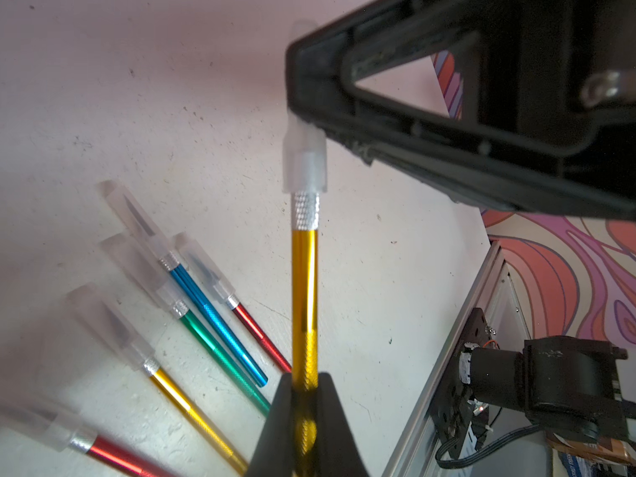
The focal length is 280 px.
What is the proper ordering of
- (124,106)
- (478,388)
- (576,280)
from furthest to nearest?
(576,280) > (478,388) > (124,106)

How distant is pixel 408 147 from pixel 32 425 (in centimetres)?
17.5

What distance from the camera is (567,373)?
0.30 meters

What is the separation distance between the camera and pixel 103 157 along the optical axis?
142 millimetres

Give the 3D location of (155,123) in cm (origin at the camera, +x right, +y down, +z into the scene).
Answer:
(-9.9, -6.5, 16.2)

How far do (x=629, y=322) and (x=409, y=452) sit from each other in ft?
1.66

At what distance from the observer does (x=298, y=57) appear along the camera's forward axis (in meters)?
0.06

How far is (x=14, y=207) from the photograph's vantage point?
0.12 meters

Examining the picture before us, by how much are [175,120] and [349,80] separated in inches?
5.92

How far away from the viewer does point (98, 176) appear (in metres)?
0.14

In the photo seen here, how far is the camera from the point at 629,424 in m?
0.28

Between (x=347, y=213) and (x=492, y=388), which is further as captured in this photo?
(x=492, y=388)

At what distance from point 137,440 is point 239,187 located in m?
0.15

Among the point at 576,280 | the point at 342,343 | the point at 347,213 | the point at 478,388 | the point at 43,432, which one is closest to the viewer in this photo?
the point at 43,432

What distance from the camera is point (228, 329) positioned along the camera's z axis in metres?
0.17

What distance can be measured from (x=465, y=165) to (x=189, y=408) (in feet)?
0.56

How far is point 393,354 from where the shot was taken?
0.967ft

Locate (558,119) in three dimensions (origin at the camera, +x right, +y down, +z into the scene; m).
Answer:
(0.054, -0.025, 0.066)

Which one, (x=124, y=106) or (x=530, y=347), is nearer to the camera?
(x=124, y=106)

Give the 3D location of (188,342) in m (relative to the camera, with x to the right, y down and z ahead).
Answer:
(-0.075, 0.056, 0.159)

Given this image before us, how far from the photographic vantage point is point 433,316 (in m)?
0.36

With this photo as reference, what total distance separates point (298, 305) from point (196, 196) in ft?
0.40

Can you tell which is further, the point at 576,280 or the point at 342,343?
the point at 576,280
